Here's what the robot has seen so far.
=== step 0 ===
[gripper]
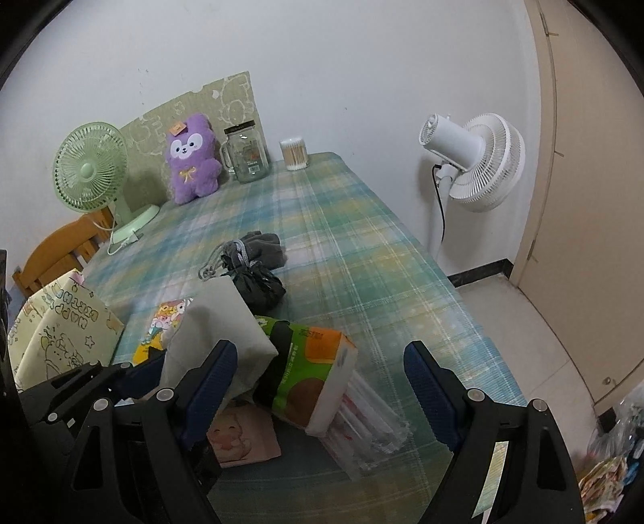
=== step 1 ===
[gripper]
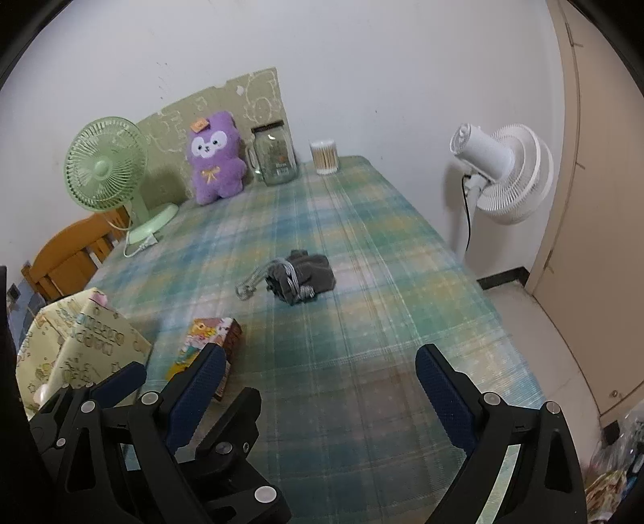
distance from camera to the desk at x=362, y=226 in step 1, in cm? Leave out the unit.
32.4

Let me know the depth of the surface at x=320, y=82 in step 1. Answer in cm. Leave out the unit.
46.5

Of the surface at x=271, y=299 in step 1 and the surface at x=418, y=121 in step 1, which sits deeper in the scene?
surface at x=418, y=121 in step 1

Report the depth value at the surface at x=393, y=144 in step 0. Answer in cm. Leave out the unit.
62.7

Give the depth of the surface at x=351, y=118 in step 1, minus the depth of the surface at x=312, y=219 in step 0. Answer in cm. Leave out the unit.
20.6

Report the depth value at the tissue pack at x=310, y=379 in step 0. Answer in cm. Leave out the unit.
11.6

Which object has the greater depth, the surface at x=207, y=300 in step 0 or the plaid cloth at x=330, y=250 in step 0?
plaid cloth at x=330, y=250 in step 0

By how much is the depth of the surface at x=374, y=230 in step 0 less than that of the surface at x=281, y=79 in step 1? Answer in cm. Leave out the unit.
17.1

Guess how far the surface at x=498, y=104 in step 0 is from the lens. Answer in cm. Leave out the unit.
53.0

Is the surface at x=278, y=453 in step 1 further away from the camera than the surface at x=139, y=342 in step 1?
no

